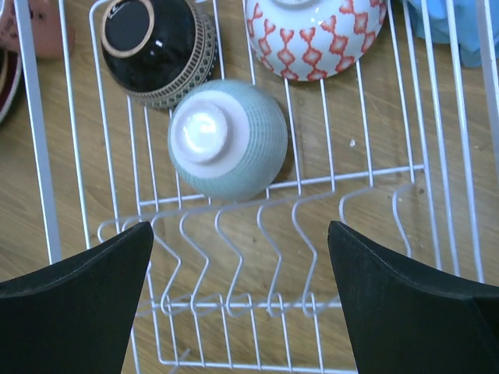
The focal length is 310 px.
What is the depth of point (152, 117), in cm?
33.6
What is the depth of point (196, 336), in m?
0.332
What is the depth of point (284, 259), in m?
0.299
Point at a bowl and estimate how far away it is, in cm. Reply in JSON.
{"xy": [304, 39], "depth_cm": 22.1}
